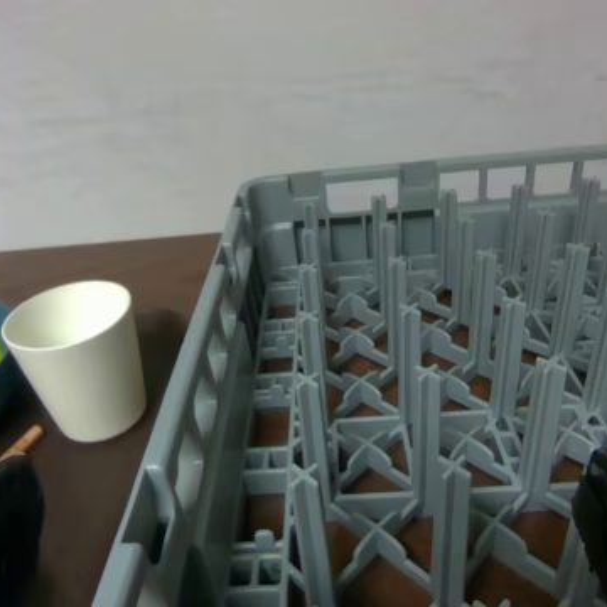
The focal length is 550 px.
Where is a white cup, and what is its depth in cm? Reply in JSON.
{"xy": [96, 336], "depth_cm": 30.5}
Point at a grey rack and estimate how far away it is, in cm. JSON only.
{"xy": [483, 397], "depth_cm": 34.4}
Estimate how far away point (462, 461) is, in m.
0.290
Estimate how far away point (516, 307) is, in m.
0.276
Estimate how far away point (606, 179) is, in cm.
50.3
